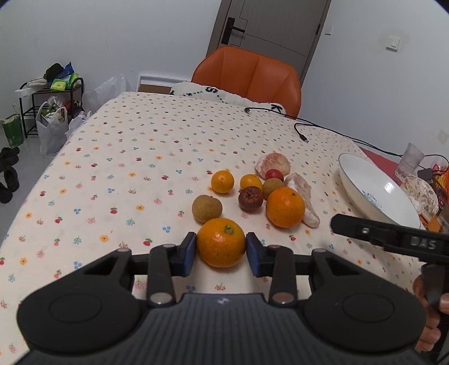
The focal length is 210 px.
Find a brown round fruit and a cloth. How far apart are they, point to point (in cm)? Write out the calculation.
Brown round fruit: pixel (206, 209), depth ~ 18.3 cm
Cloth: pixel (98, 182), depth ~ 19.6 cm
Difference across the image ~ 12.1 cm
Depth difference = 19.6 - 18.3 = 1.3 cm
Straight-line distance = sqrt(difference across the image**2 + depth difference**2) = sqrt(12.1**2 + 1.3**2) = 12.2 cm
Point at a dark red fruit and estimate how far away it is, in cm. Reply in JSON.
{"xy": [250, 200], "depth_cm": 21.1}
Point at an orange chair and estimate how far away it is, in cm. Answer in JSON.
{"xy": [246, 75], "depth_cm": 84.2}
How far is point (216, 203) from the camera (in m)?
0.189
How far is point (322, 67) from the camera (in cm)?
135.5
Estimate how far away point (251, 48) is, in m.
1.401
